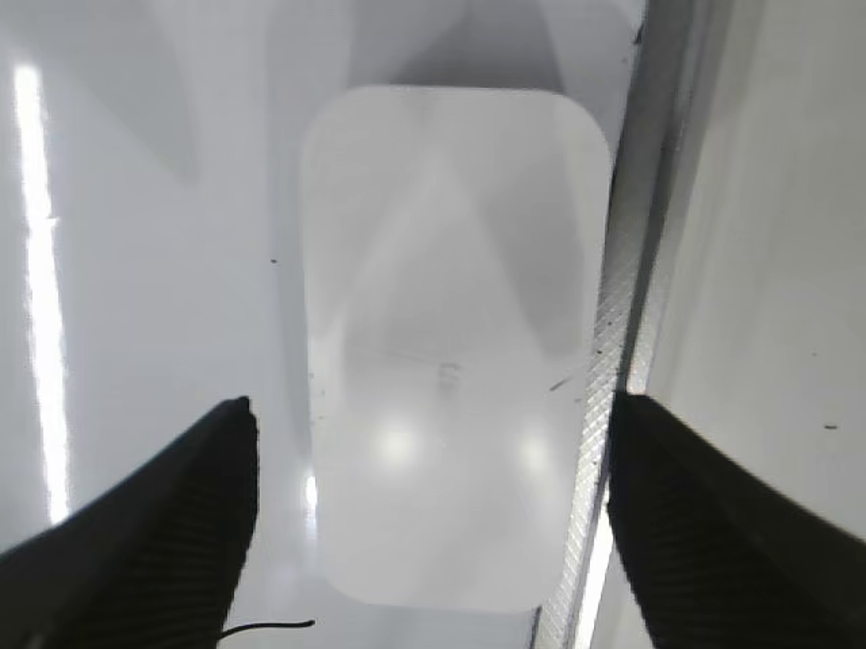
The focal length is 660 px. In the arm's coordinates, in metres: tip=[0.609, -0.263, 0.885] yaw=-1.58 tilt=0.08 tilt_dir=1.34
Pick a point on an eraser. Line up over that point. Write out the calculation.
Eraser: at (455, 338)
Going straight down, the gripper lands at: (435, 381)
Error right in the picture ≈ 0.005 m
Error up in the picture ≈ 0.010 m
Picture right, in the arm's axes = (cos(yaw), sin(yaw)) = (cos(-1.58), sin(-1.58)) = (-0.009, -1.000)
Picture up, in the arm's axes = (-sin(yaw), cos(yaw)) = (1.000, -0.009)
Move = error right * picture right + error up * picture up = 0.005 * (-0.009, -1.000) + 0.010 * (1.000, -0.009) = (0.010, -0.005) m
New position = tip + move = (0.609, -0.263) + (0.010, -0.005) = (0.619, -0.268) m
Length of the move = sqrt(0.010^2 + (-0.005)^2) = 0.011 m
Lined up before the move (within 0.02 m)? 0.011 < 0.02, so yes
